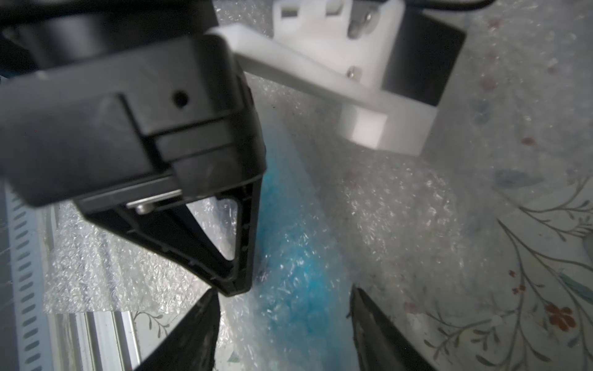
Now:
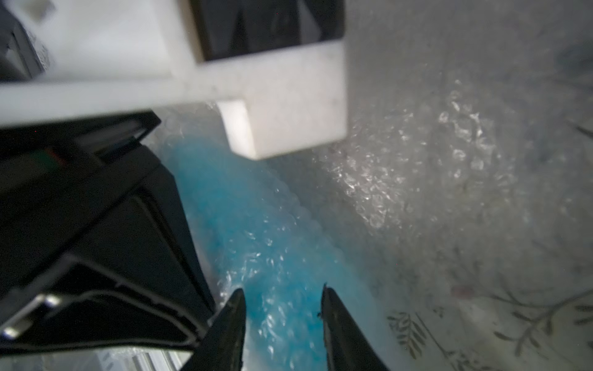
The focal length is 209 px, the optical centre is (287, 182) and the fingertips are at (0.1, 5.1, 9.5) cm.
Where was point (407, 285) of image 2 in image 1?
[375, 294]
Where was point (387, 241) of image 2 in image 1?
[371, 257]
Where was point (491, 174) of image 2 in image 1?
[448, 229]
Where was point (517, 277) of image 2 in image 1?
[446, 303]
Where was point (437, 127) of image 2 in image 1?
[424, 188]
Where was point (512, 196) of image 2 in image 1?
[456, 248]
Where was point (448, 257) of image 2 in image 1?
[408, 280]
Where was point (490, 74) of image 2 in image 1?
[461, 168]
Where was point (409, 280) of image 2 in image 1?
[377, 291]
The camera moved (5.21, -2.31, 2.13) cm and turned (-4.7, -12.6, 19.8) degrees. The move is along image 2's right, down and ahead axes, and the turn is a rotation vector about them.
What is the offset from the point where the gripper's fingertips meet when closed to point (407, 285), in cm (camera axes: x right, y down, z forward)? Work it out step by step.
In image 1: (375, 294)
Lens distortion: small
Without the rotation = (375, 294) rotated by (4.7, 12.6, -19.8) degrees = (466, 240)
Disparity in x = 466 - 407 = 59 px
Pixels from centre = 466 - 287 = 179 px
Depth = (focal length * move right - pixels from centre * move ahead) / disparity = (209 * 5.21 - 179 * 2.13) / 59 = (1088.89 - 381.27) / 59 = 707.62 / 59 = 12.0 cm
Right of the camera ~ 6.9 cm
Down from the camera ~ 5.5 cm
Offset = (right, down, depth) - fingertips = (6.9, 5.5, 12.0) - (0.1, 5.1, 9.5) = (6.8, 0.4, 2.5) cm
Between the fingers? no
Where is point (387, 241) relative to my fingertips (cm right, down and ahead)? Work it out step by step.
In image 1: (371, 257)
Lens distortion: small
Without the rotation = (371, 257) rotated by (4.7, 12.6, -19.8) degrees = (448, 203)
Disparity in x = 448 - 387 = 61 px
Pixels from centre = 448 - 287 = 161 px
Depth = (focal length * move right - pixels from centre * move ahead) / disparity = (209 * 5.21 - 161 * 2.13) / 61 = (1088.89 - 342.93) / 61 = 745.96 / 61 = 12.2 cm
Right of the camera ~ 5.9 cm
Down from the camera ~ 3.3 cm
Offset = (right, down, depth) - fingertips = (5.9, 3.3, 12.2) - (0.1, 5.1, 9.5) = (5.8, -1.8, 2.7) cm
Between the fingers? no
